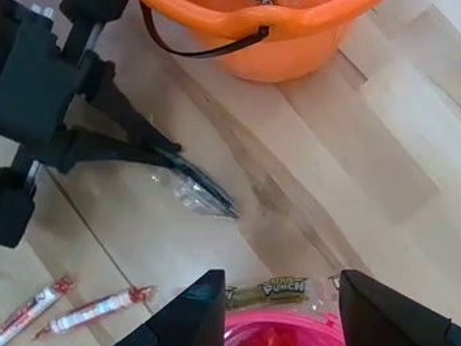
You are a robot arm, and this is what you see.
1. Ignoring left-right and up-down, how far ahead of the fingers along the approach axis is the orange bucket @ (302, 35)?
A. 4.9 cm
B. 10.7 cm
B
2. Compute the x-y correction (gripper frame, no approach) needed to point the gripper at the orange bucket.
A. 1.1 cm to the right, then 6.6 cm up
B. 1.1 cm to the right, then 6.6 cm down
A
